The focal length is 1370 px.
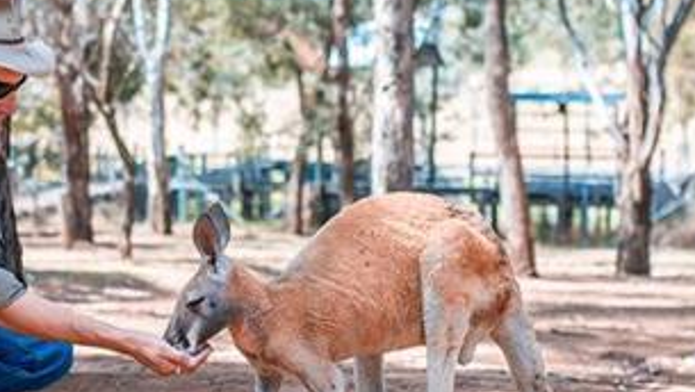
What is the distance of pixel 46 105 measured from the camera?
86.1ft

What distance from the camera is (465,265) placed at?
3889mm

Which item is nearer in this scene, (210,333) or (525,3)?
(210,333)

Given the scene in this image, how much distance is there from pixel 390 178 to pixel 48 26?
1233 centimetres

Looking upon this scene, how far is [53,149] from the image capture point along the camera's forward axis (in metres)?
30.2

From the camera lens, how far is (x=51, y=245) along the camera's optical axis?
18.0m

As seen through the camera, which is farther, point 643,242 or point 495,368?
point 643,242

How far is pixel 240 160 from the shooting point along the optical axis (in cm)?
3131

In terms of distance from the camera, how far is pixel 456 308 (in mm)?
3853

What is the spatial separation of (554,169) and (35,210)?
24123 millimetres

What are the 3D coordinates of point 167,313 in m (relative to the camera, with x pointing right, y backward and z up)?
(-1.23, -9.32, -0.80)

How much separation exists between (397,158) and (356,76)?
19.1 m

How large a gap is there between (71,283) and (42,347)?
24.5ft

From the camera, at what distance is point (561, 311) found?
11.0 metres

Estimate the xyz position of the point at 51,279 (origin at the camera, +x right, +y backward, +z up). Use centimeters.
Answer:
(-254, -1163, -72)

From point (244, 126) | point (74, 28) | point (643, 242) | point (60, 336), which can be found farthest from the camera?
point (244, 126)

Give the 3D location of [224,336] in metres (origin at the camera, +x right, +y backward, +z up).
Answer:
(-0.75, -8.32, -0.85)

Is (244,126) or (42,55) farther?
(244,126)

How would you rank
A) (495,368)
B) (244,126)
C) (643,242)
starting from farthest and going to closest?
(244,126), (643,242), (495,368)

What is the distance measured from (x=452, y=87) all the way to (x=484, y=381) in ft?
170

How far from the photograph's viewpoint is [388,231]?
395 centimetres

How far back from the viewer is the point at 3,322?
3641mm

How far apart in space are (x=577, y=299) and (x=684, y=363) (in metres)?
4.39
